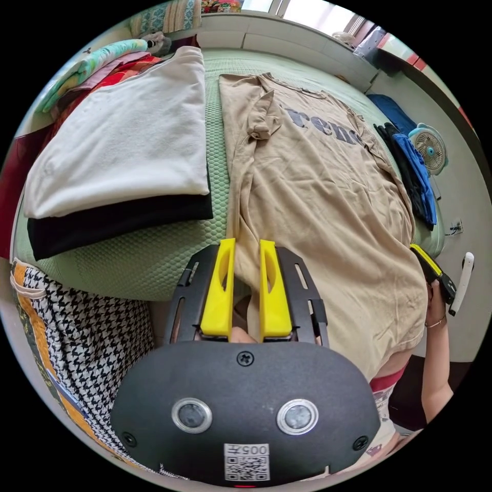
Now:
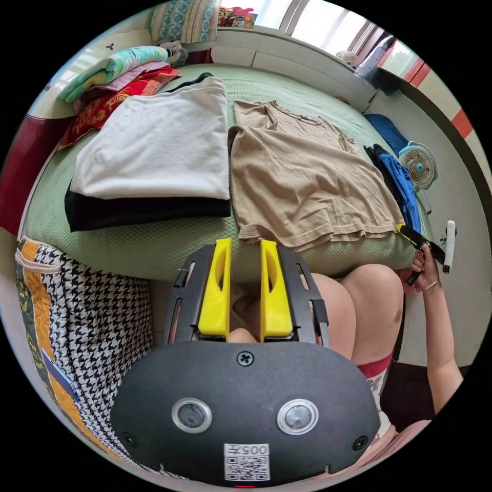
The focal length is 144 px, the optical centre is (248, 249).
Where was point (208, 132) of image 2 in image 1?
[178, 105]
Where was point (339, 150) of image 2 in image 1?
[349, 128]
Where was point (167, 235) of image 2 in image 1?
[135, 250]
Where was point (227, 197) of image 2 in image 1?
[205, 190]
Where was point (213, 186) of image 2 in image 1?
[183, 177]
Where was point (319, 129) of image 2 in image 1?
[324, 104]
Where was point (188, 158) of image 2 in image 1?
[150, 143]
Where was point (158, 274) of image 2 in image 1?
[136, 296]
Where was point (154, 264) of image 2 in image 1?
[128, 285]
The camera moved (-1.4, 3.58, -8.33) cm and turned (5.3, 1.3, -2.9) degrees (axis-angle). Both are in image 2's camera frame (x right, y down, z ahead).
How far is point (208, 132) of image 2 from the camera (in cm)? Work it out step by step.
In image 1: (178, 105)
Lens distortion: too large to triangulate
Depth ≈ 23.2 cm
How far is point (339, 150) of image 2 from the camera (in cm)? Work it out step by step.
In image 1: (349, 128)
Lens distortion: too large to triangulate
Depth ≈ 41.5 cm
